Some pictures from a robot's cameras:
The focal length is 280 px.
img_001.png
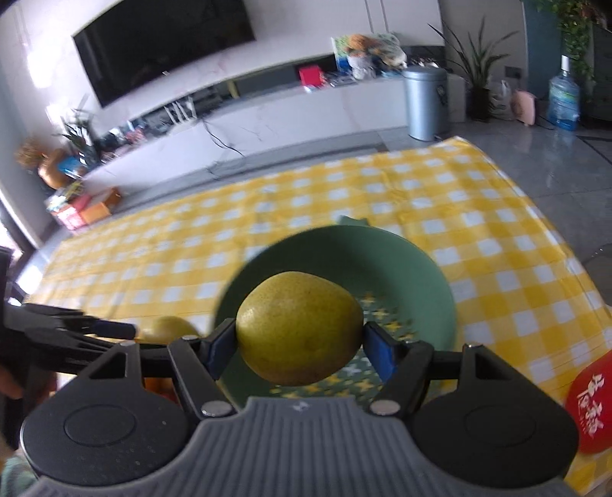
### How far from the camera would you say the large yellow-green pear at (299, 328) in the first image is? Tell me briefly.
11.4 cm or so.

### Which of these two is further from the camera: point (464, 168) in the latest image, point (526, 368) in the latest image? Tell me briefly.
Looks like point (464, 168) in the latest image.

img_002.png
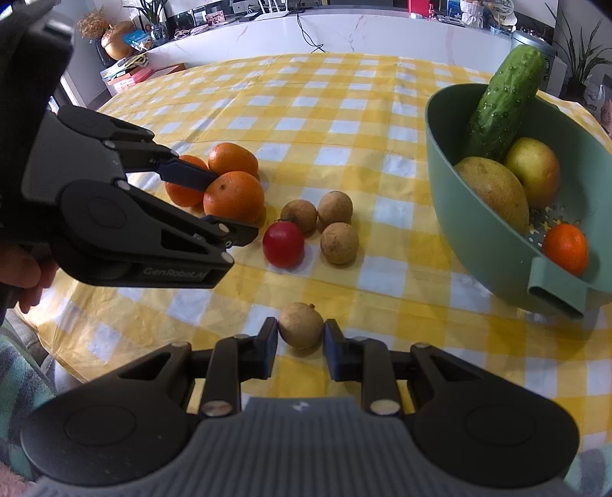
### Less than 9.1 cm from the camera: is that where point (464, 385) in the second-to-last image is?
yes

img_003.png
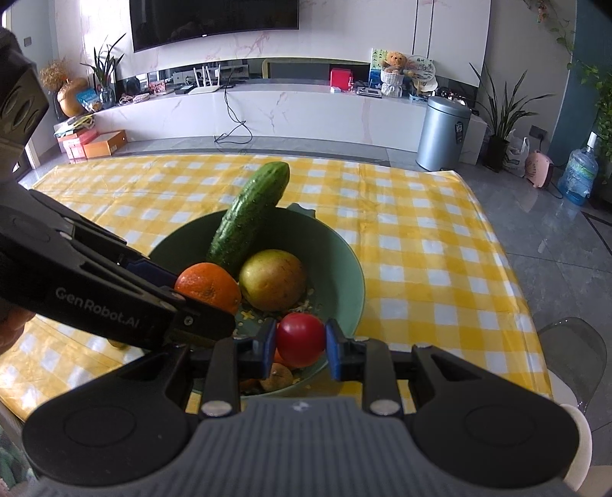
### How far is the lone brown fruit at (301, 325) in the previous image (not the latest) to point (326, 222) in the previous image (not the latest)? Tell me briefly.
My estimate is 8.2 cm.

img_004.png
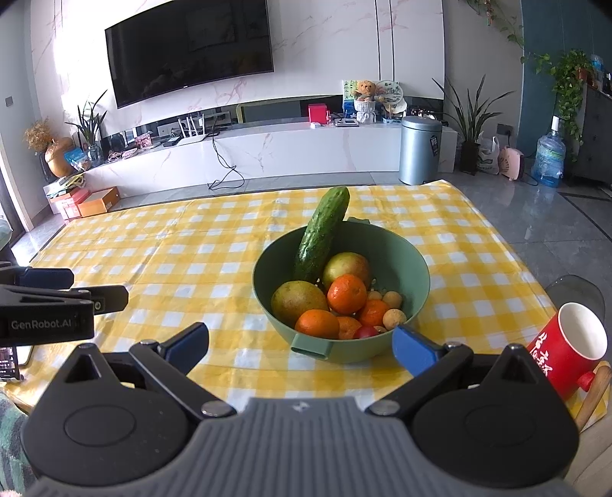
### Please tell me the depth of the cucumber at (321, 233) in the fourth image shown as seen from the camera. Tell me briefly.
I'd say 34.8 cm.

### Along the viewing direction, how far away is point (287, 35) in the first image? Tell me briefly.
About 134.9 cm.

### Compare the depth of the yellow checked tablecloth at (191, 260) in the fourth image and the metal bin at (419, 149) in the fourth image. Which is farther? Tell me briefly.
The farther one is the metal bin.

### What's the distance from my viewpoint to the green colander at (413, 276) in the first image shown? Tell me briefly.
24.4 cm, roughly.

